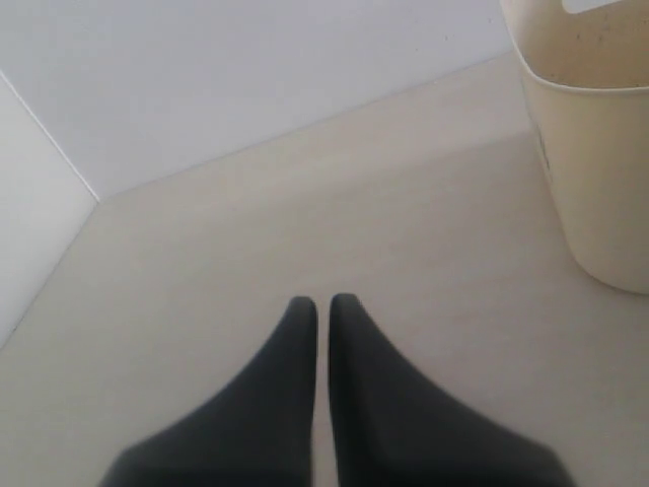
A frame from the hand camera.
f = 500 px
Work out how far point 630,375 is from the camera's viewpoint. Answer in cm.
Estimated at 27.3 cm.
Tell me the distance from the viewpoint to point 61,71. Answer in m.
Point 61,71 sits about 0.665 m away.
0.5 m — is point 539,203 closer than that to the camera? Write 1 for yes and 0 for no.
1
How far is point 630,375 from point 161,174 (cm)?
approx 65.2 cm
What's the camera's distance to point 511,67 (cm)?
It's roughly 60.2 cm from the lens.
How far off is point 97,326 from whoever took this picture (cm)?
50.8 cm.
